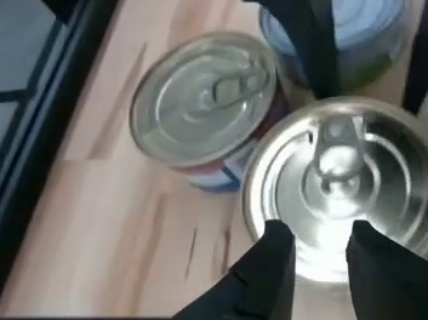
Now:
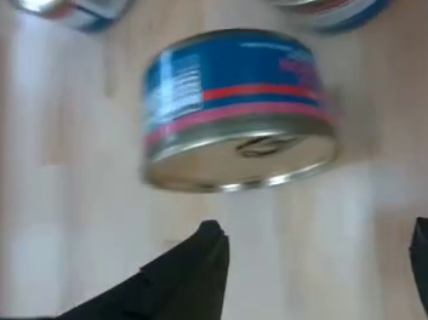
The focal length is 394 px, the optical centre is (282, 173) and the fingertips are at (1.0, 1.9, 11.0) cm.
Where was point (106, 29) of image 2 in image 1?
[231, 192]
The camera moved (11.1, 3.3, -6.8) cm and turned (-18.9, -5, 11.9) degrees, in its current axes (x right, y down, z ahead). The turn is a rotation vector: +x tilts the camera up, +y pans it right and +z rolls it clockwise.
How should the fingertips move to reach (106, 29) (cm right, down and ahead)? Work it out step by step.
Same point in image 1: (231, 192)
Lens distortion: small
With the camera's turn undone = (231, 192) rotated by (18.9, 5, -11.9) degrees = (256, 67)
Shift in x = 256 - 106 = 150 px
Pixels from centre = 256 - 282 = -26 px
Depth = (focal length × move right - pixels from centre × move ahead) / shift = (394 × 11.1 - (-26) × (-6.8)) / 150 = (4373.4 - 176.8) / 150 = 4196.6 / 150 = 28.0 cm
Right of the camera ≈ -12.6 cm
Down from the camera ≈ -10.3 cm
Offset = (right, down, depth) - fingertips = (-12.6, -10.3, 28.0) - (1.0, 1.9, 11.0) = (-13.6, -12.2, 17.0) cm
Between the fingers? no
